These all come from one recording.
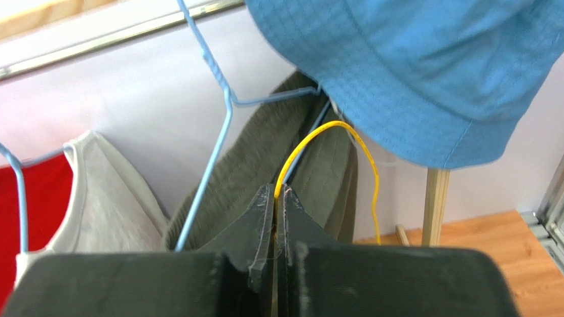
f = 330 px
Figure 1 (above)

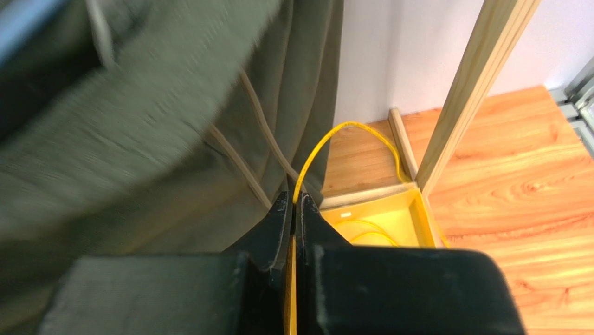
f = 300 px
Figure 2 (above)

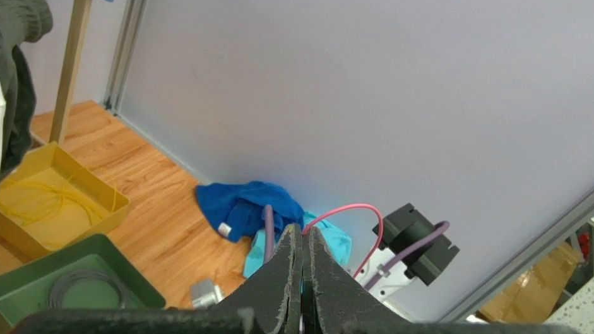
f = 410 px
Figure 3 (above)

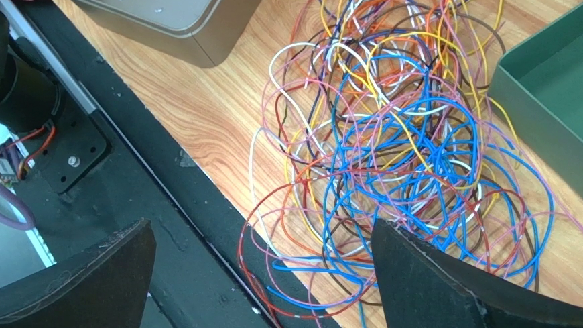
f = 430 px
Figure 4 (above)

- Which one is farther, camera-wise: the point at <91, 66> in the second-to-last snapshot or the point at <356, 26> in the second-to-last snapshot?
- The point at <91, 66> in the second-to-last snapshot.
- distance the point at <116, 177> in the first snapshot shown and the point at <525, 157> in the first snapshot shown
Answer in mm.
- 627 millimetres.
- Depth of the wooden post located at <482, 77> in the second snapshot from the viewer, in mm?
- 180 millimetres.
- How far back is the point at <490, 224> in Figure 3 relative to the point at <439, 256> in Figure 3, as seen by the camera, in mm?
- 338 millimetres.
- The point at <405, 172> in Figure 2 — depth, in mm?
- 433 millimetres.
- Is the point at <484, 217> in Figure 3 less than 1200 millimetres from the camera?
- Yes.
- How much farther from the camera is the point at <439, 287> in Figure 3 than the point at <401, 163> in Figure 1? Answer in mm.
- 391 millimetres.
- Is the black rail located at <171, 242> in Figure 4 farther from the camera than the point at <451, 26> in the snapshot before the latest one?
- No.
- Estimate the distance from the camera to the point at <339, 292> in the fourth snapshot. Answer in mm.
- 320 millimetres.
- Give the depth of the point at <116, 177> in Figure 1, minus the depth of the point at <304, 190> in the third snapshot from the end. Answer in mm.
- 77 millimetres.
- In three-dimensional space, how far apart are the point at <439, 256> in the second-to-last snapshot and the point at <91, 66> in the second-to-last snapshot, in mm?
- 901 millimetres.
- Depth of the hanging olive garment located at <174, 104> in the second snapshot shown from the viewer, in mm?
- 102 millimetres.
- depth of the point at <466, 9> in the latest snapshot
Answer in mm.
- 364 millimetres.
